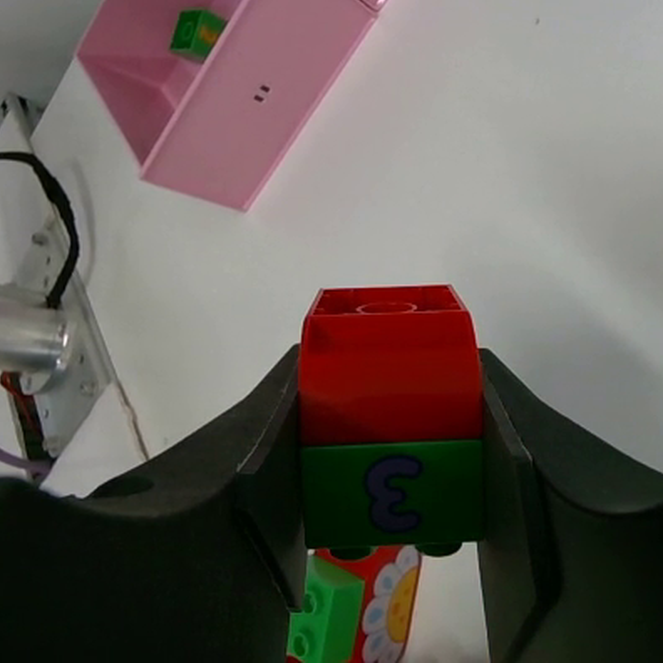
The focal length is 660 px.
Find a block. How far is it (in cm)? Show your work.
Pixel: (389, 362)
Opposite edges: (299, 368), (480, 362)
Apparent size = √((480 - 299)² + (368 - 362)²) = 181 px
Actual size ≈ 3.1 cm
Distance = focal length × actual size / apparent size = 660 × 3.1 / 181 = 11.3 cm
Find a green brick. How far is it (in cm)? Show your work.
Pixel: (382, 494)
Opposite edges: (304, 497), (482, 491)
Apparent size = √((482 - 304)² + (497 - 491)²) = 178 px
Actual size ≈ 3.0 cm
Distance = focal length × actual size / apparent size = 660 × 3.0 / 178 = 11.1 cm
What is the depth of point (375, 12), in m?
0.380
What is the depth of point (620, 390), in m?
0.253
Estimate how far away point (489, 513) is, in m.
0.111
